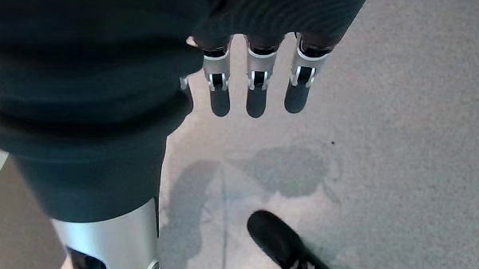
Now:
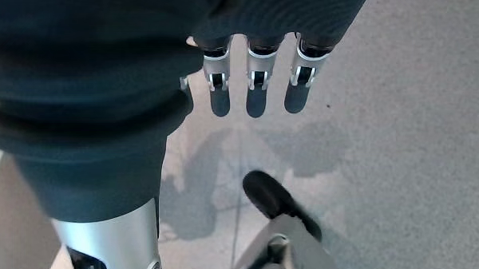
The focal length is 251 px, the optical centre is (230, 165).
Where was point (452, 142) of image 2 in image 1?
[461, 180]
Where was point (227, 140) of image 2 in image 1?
[229, 177]
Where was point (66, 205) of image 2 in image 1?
on the gripper
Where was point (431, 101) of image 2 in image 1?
[437, 139]
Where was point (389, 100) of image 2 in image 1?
[395, 137]
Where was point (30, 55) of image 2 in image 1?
on the gripper
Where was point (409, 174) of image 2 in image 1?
[421, 213]
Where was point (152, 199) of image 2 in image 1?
on the gripper
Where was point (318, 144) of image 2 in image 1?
[325, 182]
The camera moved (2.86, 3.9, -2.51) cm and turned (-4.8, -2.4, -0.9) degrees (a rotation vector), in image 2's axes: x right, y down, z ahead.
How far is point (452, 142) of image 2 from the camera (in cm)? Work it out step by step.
Match in image 1: (461, 180)
Lens distortion: small
With the camera's turn undone = (461, 180) rotated by (4.8, 2.4, 0.9) degrees = (481, 163)
Shift in x = 481 - 452 = 29 px
Pixels from centre = 481 - 230 = 251 px
Depth = (focal length * move right - pixels from centre * move ahead) / shift = (251 * 2.86 - 251 * (-2.51)) / 29 = (717.86 - (-630.01)) / 29 = 1347.87 / 29 = 46.5 cm
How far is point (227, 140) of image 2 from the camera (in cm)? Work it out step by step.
Match in image 1: (229, 177)
Lens distortion: small
With the camera's turn undone = (229, 177) rotated by (4.8, 2.4, 0.9) degrees = (239, 156)
Shift in y = 156 - 140 = 16 px
Pixels from centre = 156 - 165 = -9 px
Depth = (focal length * move down - pixels from centre * move ahead) / shift = (251 * 3.9 - (-9) * (-2.51)) / 16 = (978.9 - 22.59) / 16 = 956.31 / 16 = 59.8 cm
